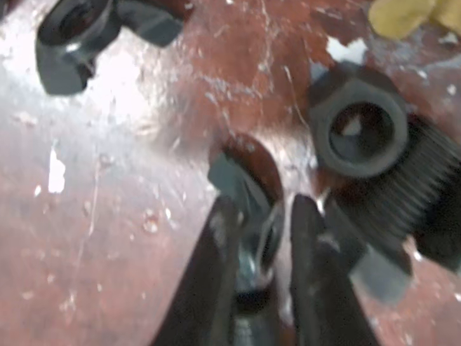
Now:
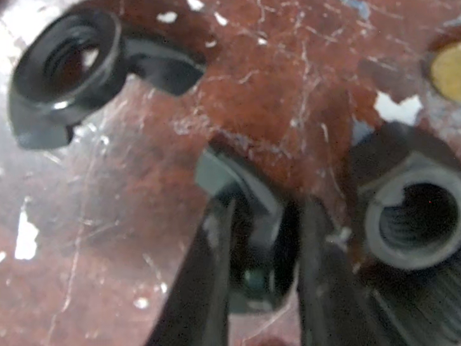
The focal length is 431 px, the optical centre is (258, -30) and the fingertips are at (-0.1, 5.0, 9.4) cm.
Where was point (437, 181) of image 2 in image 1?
[371, 100]
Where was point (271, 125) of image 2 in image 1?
[243, 70]
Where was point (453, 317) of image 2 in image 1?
[398, 217]
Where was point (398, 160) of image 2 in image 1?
[339, 86]
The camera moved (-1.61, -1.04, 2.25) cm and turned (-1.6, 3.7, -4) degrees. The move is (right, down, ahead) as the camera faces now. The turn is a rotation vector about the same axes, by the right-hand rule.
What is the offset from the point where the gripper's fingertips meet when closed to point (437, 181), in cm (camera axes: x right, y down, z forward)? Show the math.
In image 1: (371, 100)
Lens distortion: small
Without the rotation = (371, 100) rotated by (1.6, -3.7, 4) degrees = (332, 92)
Parallax in x = 332 − 437 = -105 px
Pixels from centre = 332 − 258 = 74 px
Depth = (focal length × move right − pixels from centre × move ahead) ÷ parallax = (431 × (-1.61) − 74 × 2.25) ÷ (-105) = (-693.91 − 166.5) ÷ (-105) = -860.41 ÷ (-105) = 8.2 cm
Right of the camera ≈ 3.4 cm
Down from the camera ≈ 3.8 cm
Offset = (right, down, depth) − fingertips = (3.4, 3.8, 8.2) − (-0.1, 5.0, 9.4) = (3.5, -1.2, -1.2) cm
Is that point where the fingertips would close? maybe
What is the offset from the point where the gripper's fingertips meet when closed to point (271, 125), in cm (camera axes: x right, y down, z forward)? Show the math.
In image 1: (243, 70)
Lens distortion: small
Without the rotation = (243, 70) rotated by (1.6, -3.7, 4) degrees = (209, 56)
Parallax in y = 56 − 125 = -69 px
Pixels from centre = 56 − (-30) = 86 px
Depth = (focal length × move down − pixels from centre × move ahead) ÷ parallax = (431 × (-1.04) − 86 × 2.25) ÷ (-69) = (-448.24 − 193.5) ÷ (-69) = -641.74 ÷ (-69) = 9.3 cm
Right of the camera ≈ 0.3 cm
Down from the camera ≈ 3.1 cm
Offset = (right, down, depth) − fingertips = (0.3, 3.1, 9.3) − (-0.1, 5.0, 9.4) = (0.4, -1.9, -0.1) cm
Is that point where the fingertips would close? maybe
